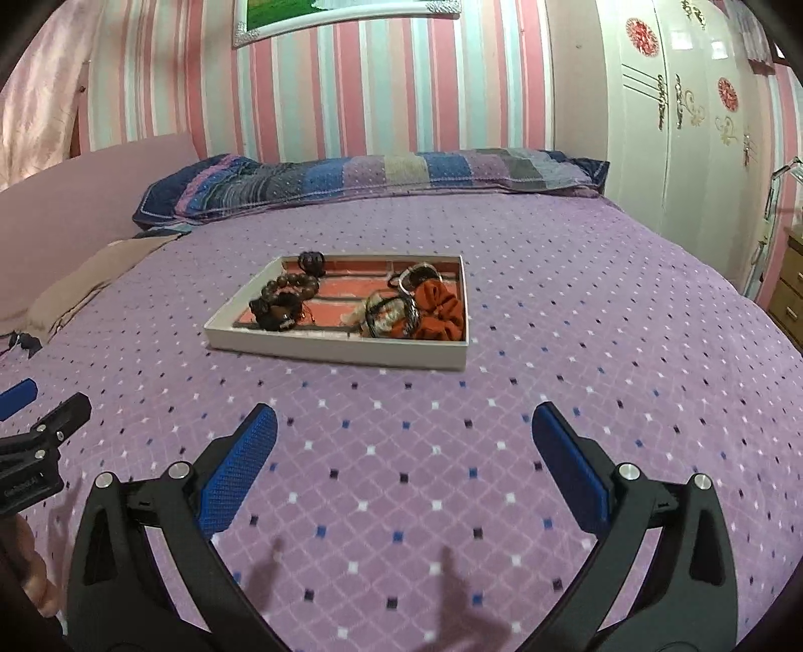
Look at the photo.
[request] How wide does the orange scrunchie located at [441, 322] measure? Round it.
[reply] around 0.05 metres
[request] Camera distance of the orange scrunchie located at [441, 322]? Round it.
[reply] around 0.33 metres
